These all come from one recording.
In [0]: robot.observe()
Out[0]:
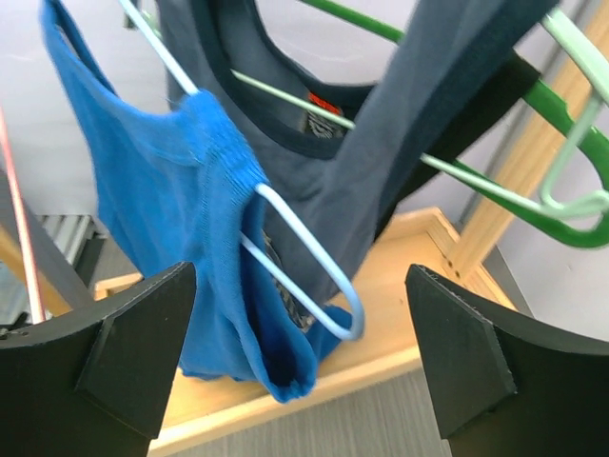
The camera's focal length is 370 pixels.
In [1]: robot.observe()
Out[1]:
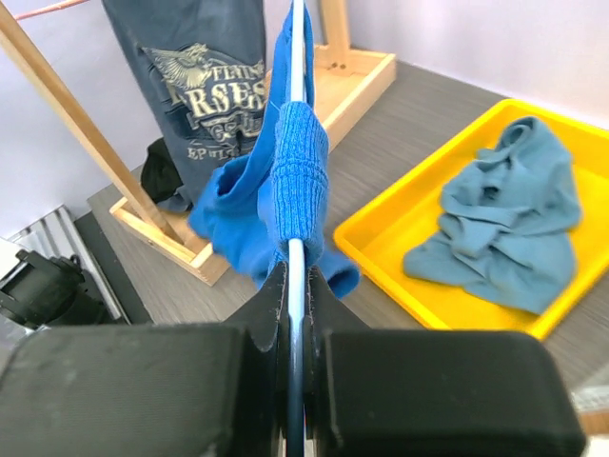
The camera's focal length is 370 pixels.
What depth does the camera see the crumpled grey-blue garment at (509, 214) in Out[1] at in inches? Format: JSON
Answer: {"answer_in": 17.7}
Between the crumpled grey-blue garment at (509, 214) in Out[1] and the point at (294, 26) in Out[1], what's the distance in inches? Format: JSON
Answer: {"answer_in": 15.9}
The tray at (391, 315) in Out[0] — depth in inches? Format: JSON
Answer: {"answer_in": 22.3}
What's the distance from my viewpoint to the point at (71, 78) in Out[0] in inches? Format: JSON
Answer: {"answer_in": 10.7}
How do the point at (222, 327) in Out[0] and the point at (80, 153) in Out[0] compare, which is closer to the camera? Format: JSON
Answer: {"answer": "point at (222, 327) in Out[0]"}
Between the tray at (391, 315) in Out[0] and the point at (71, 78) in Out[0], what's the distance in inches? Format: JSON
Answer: {"answer_in": 19.2}
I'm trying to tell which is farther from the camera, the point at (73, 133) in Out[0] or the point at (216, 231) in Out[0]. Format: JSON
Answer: {"answer": "point at (73, 133) in Out[0]"}
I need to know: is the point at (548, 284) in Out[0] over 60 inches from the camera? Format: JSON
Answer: {"answer": false}
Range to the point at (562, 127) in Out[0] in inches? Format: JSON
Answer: {"answer_in": 7.7}
